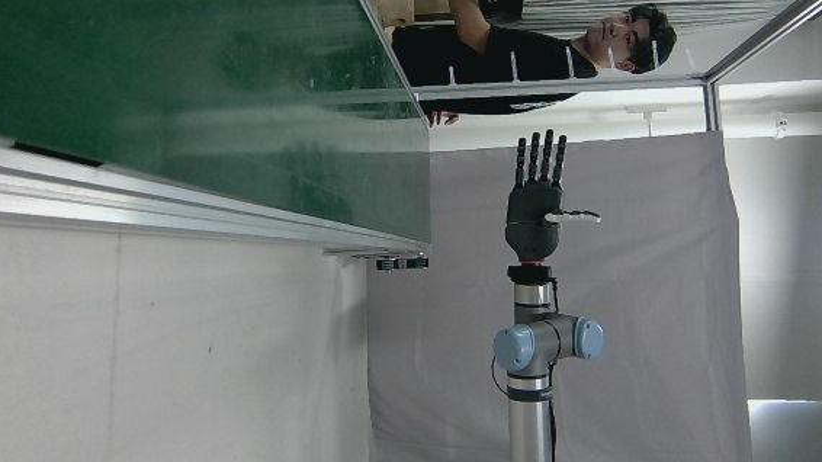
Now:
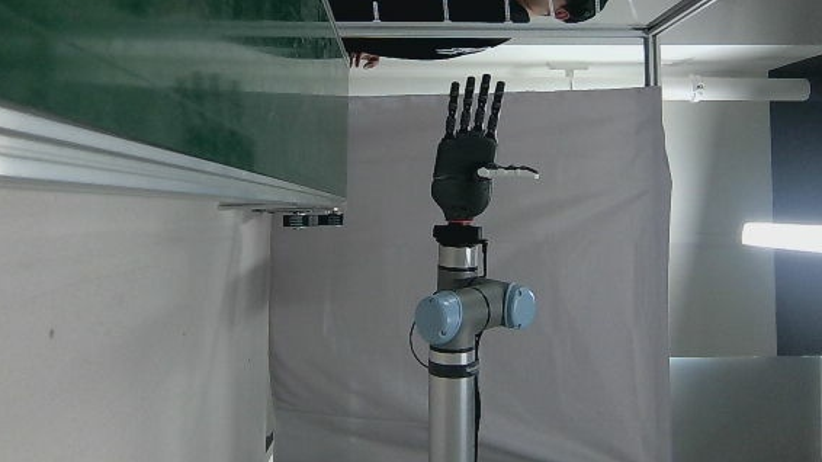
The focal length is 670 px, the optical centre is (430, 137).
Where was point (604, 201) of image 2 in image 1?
[673, 240]
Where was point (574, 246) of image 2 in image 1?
[646, 284]
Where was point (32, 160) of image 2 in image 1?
[252, 225]
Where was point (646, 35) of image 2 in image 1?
[705, 83]
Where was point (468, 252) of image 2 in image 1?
[540, 289]
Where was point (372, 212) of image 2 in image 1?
[455, 256]
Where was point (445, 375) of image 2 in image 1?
[522, 399]
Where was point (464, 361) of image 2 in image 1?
[538, 386]
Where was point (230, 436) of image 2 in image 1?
[337, 455]
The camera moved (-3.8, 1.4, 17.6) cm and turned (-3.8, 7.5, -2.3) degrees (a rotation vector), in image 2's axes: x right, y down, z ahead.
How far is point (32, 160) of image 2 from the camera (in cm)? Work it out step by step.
In image 1: (252, 225)
Lens distortion: small
Corrected for the turn = (252, 225) rotated by (3.8, -7.5, 2.3) degrees = (153, 174)
Parallax in x = 153 - 32 = 121 px
Pixels from centre = 153 - 430 = -277 px
Depth = (focal length × move right - pixels from centre × move ahead) / parallax = (670 × (-3.8) - (-277) × 17.6) / 121 = (-2546 - (-4875.2)) / 121 = 2329.2 / 121 = 19.2 cm
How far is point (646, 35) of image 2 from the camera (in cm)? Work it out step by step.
In image 1: (705, 83)
Lens distortion: small
Corrected for the turn = (705, 83) rotated by (3.8, -7.5, 2.3) degrees = (611, 50)
Parallax in x = 611 - 646 = -35 px
Pixels from centre = 611 - 430 = 181 px
Depth = (focal length × move right - pixels from centre × move ahead) / parallax = (670 × (-3.8) - 181 × 17.6) / (-35) = (-2546 - 3185.6) / (-35) = -5731.6 / (-35) = 163.8 cm
